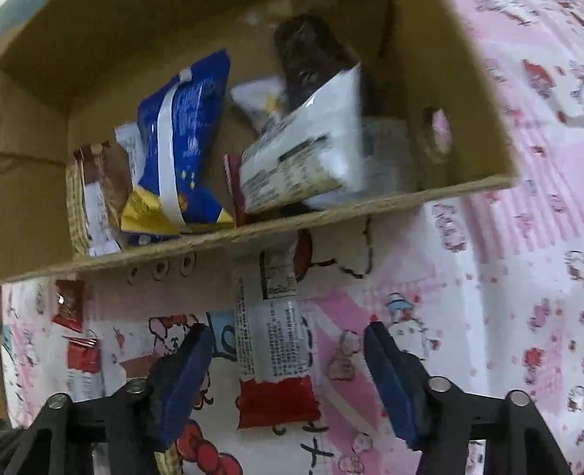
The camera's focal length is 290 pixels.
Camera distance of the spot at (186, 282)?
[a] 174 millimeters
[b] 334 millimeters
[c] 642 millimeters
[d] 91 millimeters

a

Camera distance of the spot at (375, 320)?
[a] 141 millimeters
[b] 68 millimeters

a

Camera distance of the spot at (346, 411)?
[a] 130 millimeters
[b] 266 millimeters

a

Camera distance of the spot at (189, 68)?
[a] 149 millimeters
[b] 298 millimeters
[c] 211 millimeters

a

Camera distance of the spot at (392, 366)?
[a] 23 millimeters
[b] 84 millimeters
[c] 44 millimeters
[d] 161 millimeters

b

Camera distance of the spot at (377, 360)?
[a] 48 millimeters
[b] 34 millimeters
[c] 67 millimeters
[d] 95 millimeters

d

